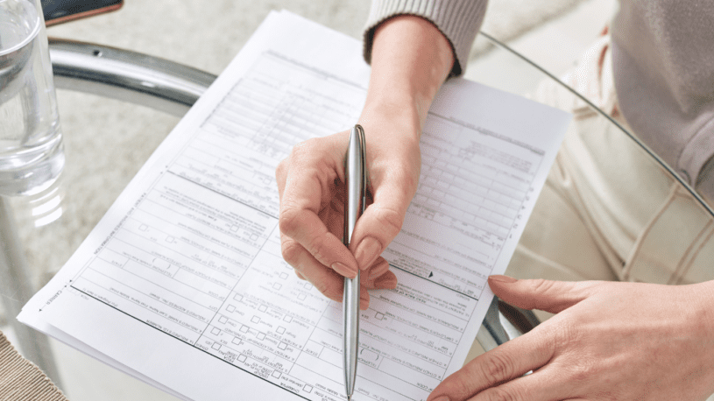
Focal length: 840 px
[request] Estimate the real-world distance between the silver pen located at x=348, y=227 and the health insurance claim form located at x=238, y=284. No need to be exact.
[reply] 66 mm.
[request] How much does the silver pen measure along its longest side? No need to be exact.
[reply] 142 mm.
